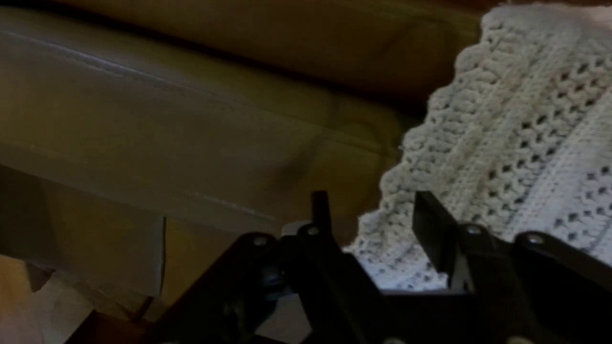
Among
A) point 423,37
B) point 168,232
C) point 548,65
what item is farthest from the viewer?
point 168,232

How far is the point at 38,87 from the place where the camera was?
0.238 m

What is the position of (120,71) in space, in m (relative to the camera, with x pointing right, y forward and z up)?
(-0.122, 0.229, 0.067)

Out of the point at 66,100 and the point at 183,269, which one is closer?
the point at 66,100

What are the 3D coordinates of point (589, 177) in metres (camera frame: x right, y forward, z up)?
(0.131, 0.163, -0.002)

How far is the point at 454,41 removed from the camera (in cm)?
21.0

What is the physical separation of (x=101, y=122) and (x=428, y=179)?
21.2 cm

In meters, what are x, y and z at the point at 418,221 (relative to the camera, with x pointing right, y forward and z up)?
(0.053, 0.167, -0.022)

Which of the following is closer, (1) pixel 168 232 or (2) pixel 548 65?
(2) pixel 548 65

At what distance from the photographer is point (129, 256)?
0.828 m

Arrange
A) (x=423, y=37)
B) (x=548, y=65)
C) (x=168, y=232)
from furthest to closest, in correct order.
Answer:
(x=168, y=232)
(x=423, y=37)
(x=548, y=65)

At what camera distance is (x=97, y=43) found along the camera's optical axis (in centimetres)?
23.4

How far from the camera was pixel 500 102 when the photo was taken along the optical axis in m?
0.163

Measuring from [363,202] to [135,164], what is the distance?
157mm

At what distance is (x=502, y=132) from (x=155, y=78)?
204 millimetres

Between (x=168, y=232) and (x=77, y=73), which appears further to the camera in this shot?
(x=168, y=232)

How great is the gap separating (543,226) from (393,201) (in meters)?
0.071

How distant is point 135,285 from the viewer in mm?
879

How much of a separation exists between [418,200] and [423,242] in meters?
0.020

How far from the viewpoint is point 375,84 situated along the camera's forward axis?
0.768ft

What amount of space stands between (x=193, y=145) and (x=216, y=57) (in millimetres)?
64

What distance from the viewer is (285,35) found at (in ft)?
0.752

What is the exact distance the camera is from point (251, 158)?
227 millimetres
